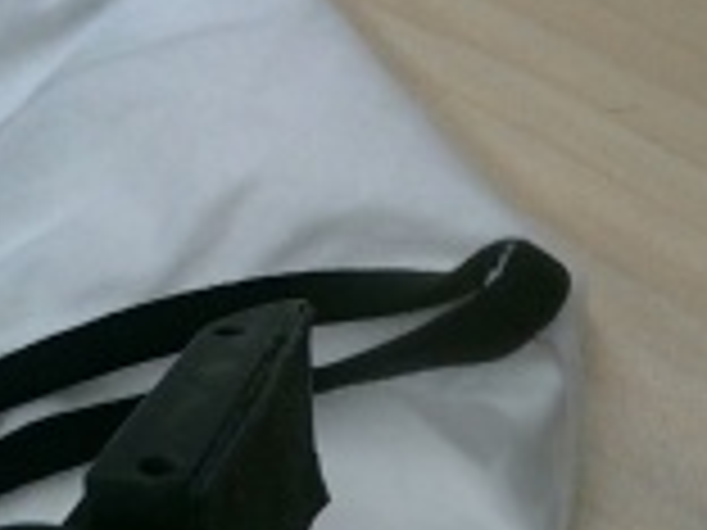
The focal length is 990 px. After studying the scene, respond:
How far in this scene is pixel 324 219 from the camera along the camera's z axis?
0.169 m

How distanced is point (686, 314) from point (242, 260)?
7.4 cm

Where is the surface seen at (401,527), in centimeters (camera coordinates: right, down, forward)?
(0.7, 4.0, 14.7)

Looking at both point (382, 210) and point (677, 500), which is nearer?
point (677, 500)

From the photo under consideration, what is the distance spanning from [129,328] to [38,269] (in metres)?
0.030

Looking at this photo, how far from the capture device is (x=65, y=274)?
179mm

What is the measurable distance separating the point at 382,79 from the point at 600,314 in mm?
59

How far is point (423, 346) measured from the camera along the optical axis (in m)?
0.153

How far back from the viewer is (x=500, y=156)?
0.554 feet

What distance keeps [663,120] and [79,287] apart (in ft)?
0.343

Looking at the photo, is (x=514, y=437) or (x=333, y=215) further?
(x=333, y=215)

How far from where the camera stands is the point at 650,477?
0.141 metres

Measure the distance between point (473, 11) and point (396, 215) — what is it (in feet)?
0.147

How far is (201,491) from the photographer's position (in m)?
0.070

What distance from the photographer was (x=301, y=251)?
0.546ft

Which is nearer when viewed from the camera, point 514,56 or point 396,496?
point 396,496

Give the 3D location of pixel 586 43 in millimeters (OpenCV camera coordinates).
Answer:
(42, -40, 173)

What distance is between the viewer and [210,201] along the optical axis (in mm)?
177

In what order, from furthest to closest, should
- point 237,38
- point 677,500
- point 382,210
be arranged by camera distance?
point 237,38, point 382,210, point 677,500

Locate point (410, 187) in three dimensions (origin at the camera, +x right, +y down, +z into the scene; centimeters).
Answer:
(1.0, -1.3, 16.7)

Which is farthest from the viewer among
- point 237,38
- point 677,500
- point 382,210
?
point 237,38

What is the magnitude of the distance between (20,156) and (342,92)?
62 millimetres

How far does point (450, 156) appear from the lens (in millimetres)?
168
